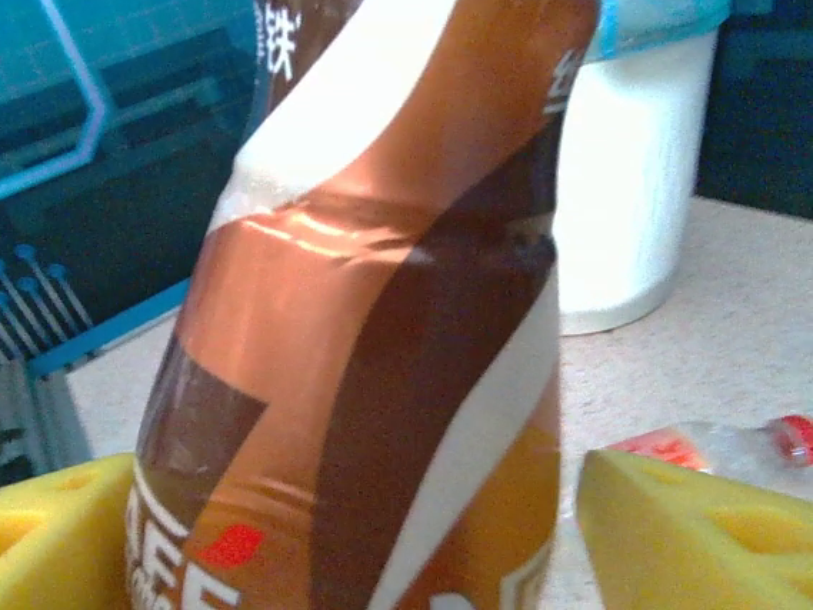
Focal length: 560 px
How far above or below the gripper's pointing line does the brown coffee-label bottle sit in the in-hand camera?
It's 1.2 inches up.
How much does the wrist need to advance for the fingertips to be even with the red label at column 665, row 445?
About 7.3 inches along the axis.
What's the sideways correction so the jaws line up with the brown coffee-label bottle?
Approximately 0.1 inches to the left.
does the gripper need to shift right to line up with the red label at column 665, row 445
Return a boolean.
True
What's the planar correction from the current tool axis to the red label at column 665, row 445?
The gripper should go 7.2 inches to the right and 6.6 inches down.
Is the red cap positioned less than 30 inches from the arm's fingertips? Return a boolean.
True
